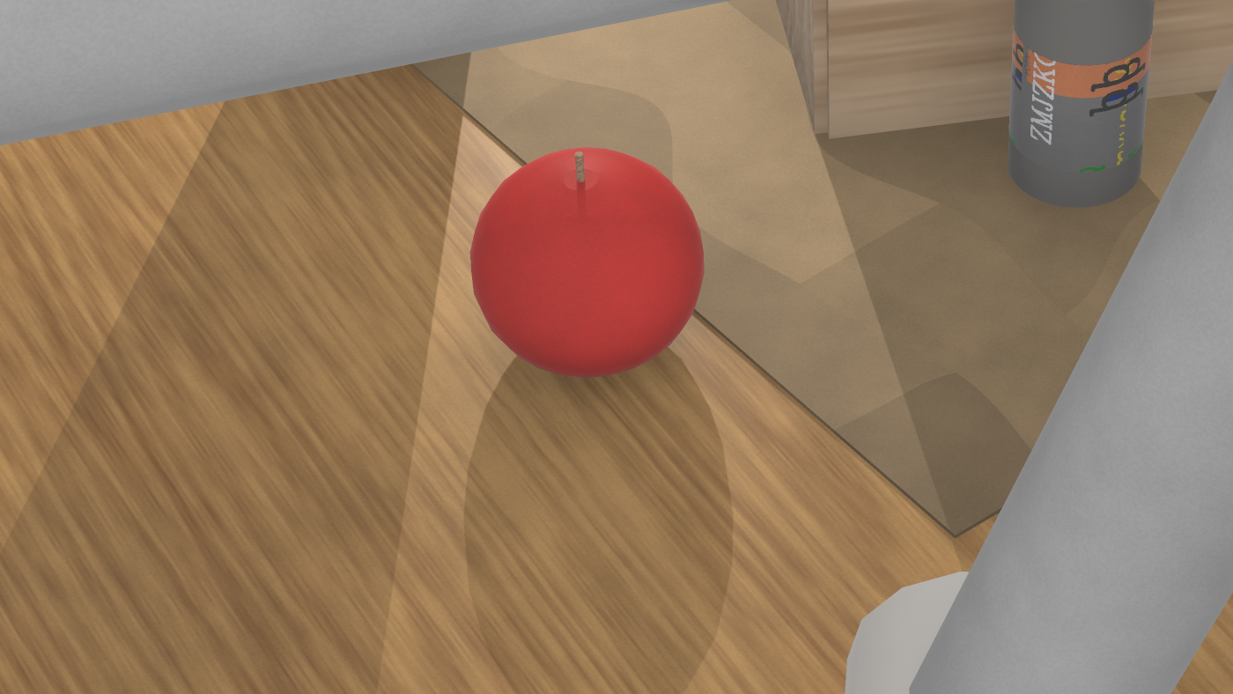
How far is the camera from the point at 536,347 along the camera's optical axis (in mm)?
962

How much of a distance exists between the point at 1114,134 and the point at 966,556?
17.1 cm

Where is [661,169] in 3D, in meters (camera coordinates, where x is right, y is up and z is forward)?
(0.015, 0.060, 1.065)

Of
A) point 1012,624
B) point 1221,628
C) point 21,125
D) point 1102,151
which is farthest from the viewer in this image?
point 1102,151

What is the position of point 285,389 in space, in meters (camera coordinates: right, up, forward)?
(-0.105, -0.014, 0.996)

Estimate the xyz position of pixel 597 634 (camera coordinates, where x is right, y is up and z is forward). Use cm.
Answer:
(-0.6, -8.4, 91.2)

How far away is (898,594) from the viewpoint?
0.758m

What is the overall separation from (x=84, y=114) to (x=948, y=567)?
459mm

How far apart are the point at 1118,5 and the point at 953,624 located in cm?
34.0

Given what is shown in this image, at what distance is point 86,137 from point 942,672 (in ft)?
1.602

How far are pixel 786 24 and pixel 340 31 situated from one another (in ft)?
2.006

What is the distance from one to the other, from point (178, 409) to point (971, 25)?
11.54 inches

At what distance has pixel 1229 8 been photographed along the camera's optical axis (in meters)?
1.057

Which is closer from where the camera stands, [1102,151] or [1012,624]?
[1012,624]

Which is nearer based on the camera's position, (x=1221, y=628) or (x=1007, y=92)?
(x=1221, y=628)

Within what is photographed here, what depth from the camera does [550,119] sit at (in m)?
1.088

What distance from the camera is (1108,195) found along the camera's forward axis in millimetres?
1038

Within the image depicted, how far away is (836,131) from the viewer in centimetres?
107.0

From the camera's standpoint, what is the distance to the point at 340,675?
2.971 feet

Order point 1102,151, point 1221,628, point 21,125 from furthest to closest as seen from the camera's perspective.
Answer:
point 1102,151, point 1221,628, point 21,125

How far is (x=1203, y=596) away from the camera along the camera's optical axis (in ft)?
2.174

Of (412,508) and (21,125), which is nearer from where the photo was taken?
(21,125)

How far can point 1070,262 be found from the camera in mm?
1019
